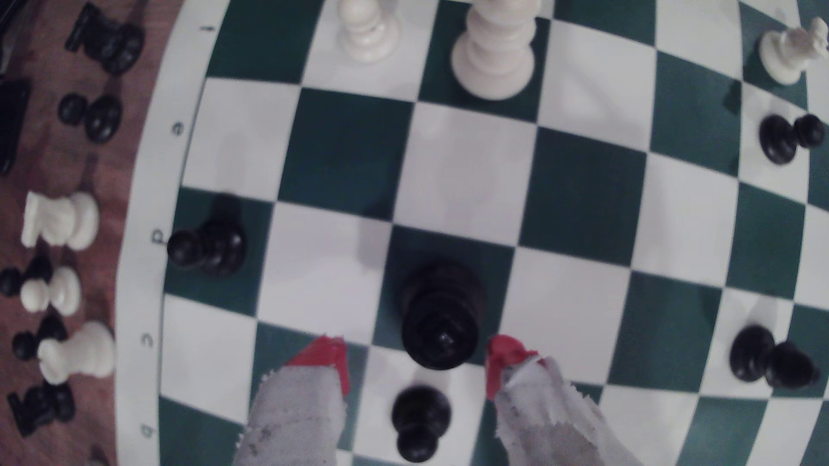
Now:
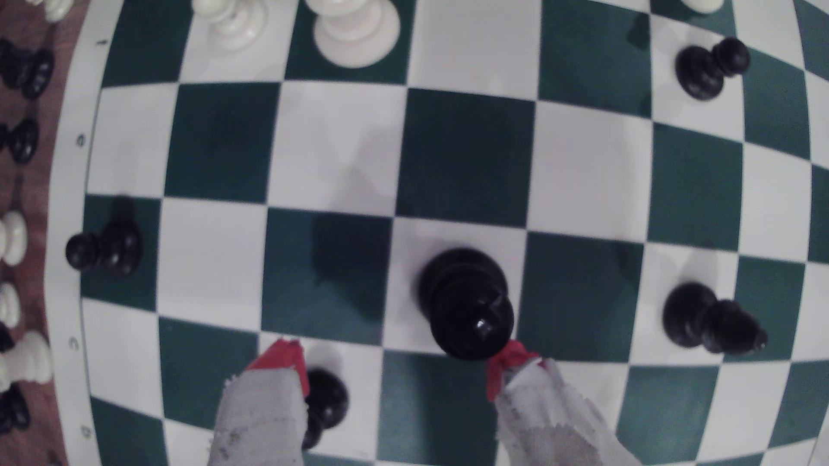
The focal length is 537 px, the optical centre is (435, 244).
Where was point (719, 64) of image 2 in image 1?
[800, 136]
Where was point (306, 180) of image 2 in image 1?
[434, 202]
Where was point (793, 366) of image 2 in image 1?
[824, 404]
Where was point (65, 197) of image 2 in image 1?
[153, 186]
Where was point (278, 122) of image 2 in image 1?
[409, 143]
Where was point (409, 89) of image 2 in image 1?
[539, 128]
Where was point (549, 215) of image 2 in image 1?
[651, 257]
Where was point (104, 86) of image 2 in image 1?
[209, 75]
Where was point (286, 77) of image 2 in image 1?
[420, 98]
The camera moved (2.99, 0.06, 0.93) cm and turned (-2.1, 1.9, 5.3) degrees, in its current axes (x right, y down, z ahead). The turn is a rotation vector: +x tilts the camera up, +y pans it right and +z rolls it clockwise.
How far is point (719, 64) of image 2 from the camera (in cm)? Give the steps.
In image 1: (800, 136)
Lens distortion: too large to triangulate
Depth by eye ≈ 12.4 cm
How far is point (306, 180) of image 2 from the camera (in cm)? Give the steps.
In image 1: (434, 202)
Lens distortion: small
With the camera's turn undone = (434, 202) rotated by (2.1, -1.9, -5.3) degrees = (411, 183)
Disparity in x = 411 − 306 = 105 px
Pixels from centre = 411 − 435 = -24 px
Depth = (focal length × move right − pixels from centre × move ahead) ÷ disparity = (537 × 2.99 − (-24) × 0.93) ÷ 105 = (1605.63 − (-22.32)) ÷ 105 = 1627.95 ÷ 105 = 15.5 cm
